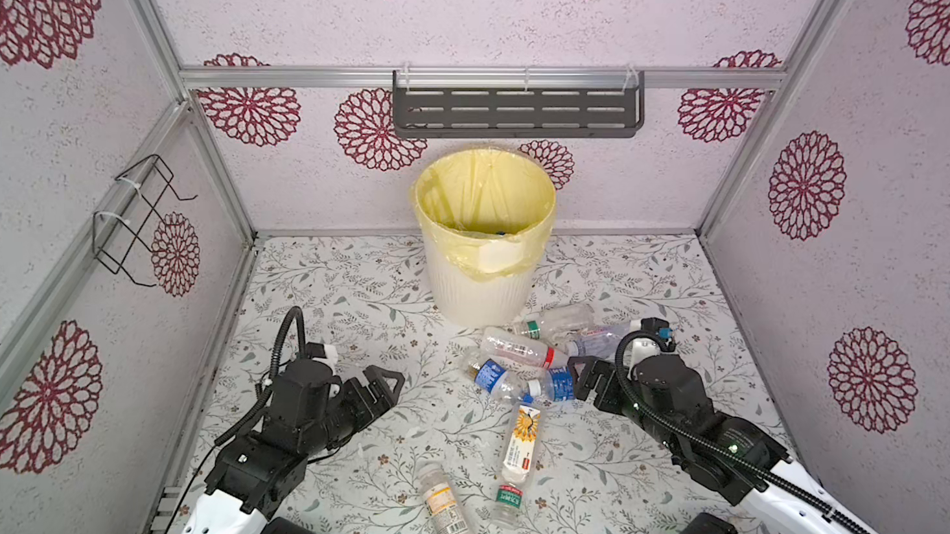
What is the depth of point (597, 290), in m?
1.129
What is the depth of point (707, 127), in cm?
106.0
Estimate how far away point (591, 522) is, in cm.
80.7
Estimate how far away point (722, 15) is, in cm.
87.8
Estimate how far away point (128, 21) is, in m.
0.834
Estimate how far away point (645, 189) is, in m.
1.187
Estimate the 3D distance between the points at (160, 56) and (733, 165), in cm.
121.6
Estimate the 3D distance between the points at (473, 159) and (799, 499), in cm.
75.5
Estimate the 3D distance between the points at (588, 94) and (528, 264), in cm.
37.9
